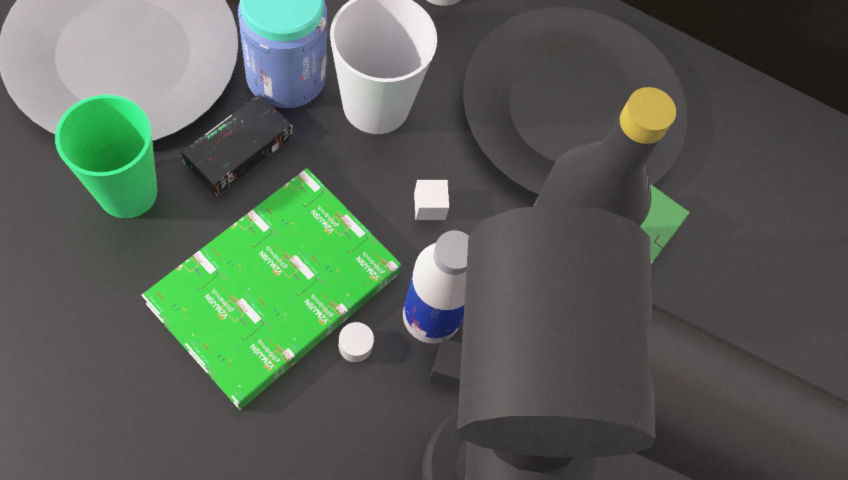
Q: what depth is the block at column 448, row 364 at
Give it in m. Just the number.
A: 0.776
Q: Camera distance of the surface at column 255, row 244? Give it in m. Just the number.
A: 0.807
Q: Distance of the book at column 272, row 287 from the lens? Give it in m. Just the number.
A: 0.794
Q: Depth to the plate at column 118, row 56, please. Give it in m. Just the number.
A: 0.886
